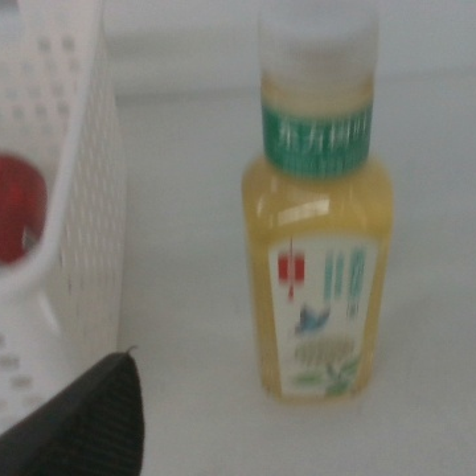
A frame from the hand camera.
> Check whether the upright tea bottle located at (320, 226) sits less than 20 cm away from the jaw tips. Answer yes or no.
Yes
